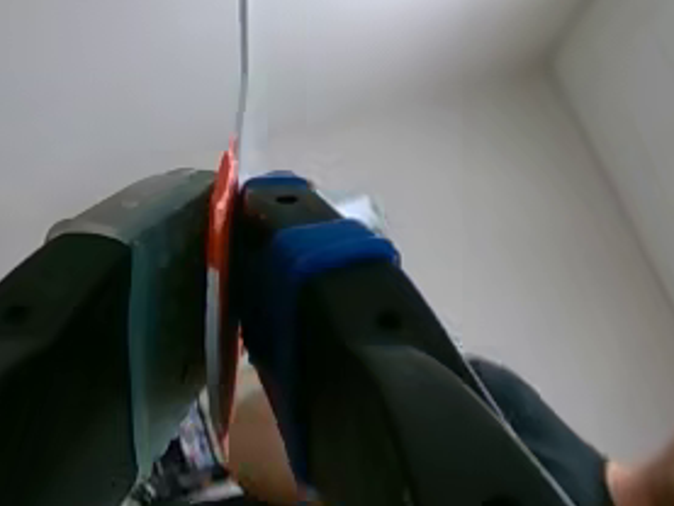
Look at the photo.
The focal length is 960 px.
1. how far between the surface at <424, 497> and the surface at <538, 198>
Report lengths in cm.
260.9 cm.
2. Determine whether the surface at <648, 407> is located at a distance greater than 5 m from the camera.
No.
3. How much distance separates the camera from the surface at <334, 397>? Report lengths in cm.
9.2 cm.
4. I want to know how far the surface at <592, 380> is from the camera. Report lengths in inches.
99.4 in.
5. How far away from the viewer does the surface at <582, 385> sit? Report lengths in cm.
251.9 cm.
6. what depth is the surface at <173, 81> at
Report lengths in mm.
1981 mm.
